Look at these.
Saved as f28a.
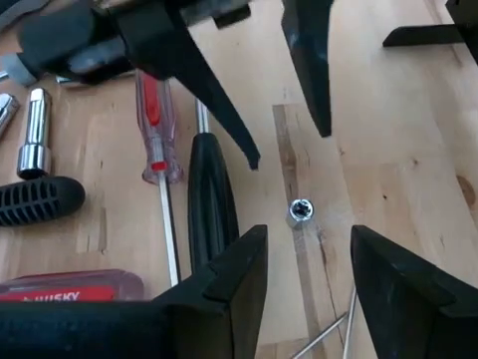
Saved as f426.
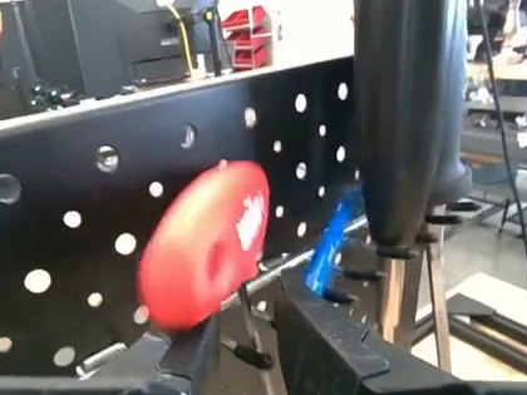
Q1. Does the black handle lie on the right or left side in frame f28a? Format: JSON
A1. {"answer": "left"}

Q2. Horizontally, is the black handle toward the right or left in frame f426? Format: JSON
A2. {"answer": "right"}

